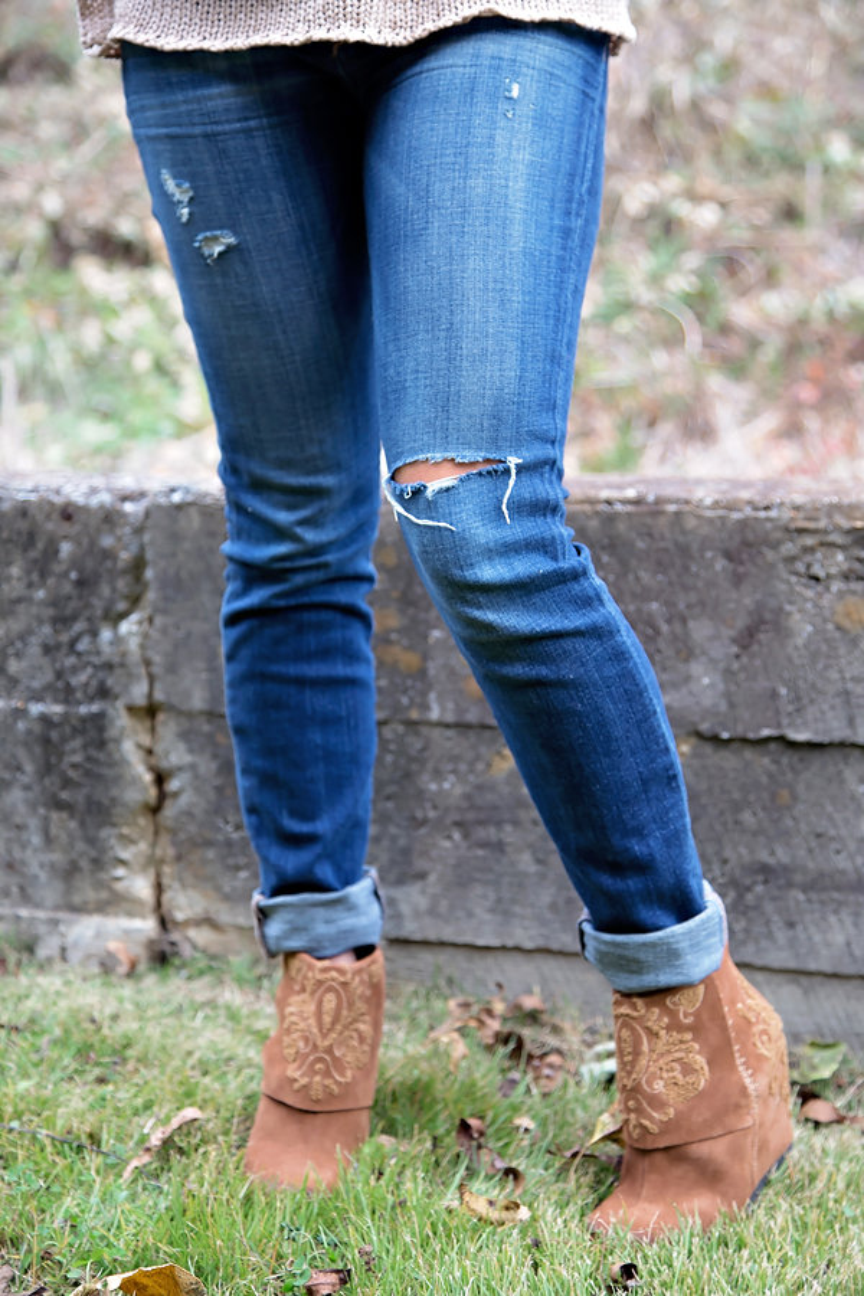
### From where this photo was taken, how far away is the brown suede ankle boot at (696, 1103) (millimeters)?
1365

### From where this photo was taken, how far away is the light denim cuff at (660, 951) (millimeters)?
1330

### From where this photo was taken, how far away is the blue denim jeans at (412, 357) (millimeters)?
1258

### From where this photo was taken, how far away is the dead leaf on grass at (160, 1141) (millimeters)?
1505

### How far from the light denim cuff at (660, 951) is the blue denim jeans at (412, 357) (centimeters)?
44.8

